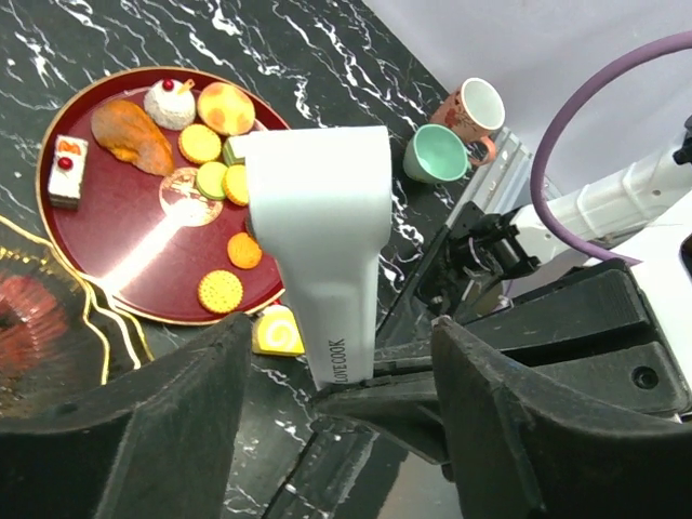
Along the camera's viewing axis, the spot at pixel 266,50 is 64.4 centimetres out.
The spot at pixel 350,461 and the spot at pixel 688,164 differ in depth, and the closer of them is the spot at pixel 688,164.
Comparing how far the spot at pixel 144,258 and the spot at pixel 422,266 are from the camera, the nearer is the spot at pixel 144,258.
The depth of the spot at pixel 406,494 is 57.5 centimetres.
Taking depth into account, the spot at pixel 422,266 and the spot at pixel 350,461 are 28.0 centimetres apart.
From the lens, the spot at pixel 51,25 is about 51.5 centimetres away.
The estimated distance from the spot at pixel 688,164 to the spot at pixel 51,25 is 66.5 centimetres.
